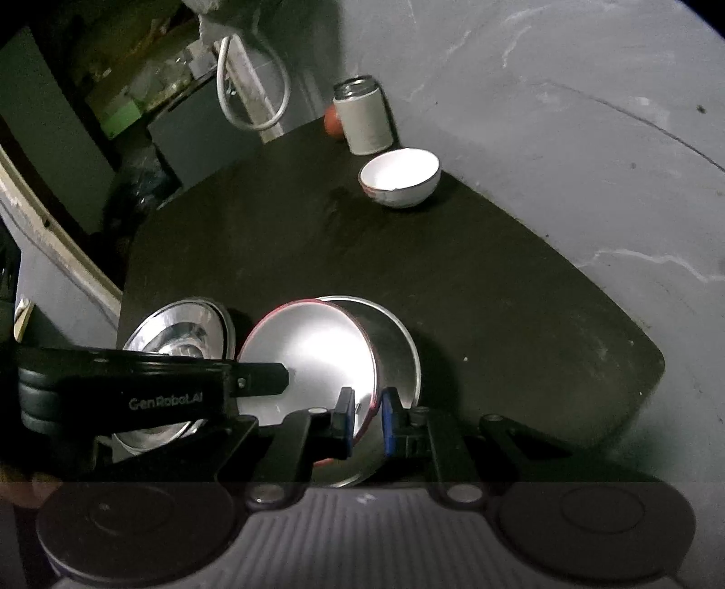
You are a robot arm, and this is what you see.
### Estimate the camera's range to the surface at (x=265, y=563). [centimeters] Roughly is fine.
The surface at (x=265, y=563) sits about 4 centimeters away.

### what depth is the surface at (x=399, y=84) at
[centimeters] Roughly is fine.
Looks like 34 centimeters.

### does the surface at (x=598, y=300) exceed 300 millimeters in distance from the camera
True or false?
False.

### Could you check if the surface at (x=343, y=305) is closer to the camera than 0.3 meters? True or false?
True.

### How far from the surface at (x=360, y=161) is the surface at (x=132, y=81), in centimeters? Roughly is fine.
Straight line: 193 centimeters.

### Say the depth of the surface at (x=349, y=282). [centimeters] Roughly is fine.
About 30 centimeters.

